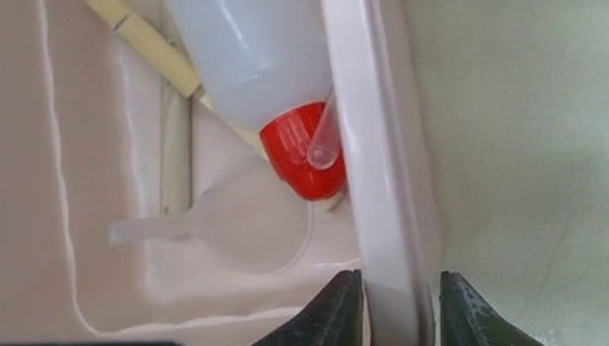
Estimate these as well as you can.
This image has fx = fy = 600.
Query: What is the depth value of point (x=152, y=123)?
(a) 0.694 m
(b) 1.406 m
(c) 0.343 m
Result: c
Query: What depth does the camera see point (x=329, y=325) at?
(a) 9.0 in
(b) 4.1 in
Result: b
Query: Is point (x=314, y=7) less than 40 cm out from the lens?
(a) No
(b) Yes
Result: b
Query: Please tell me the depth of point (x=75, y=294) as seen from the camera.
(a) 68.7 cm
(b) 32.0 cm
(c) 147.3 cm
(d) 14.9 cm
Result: b
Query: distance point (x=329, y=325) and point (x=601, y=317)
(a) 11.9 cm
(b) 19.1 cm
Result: b
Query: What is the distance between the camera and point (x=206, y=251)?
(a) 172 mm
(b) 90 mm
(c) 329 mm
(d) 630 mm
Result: c
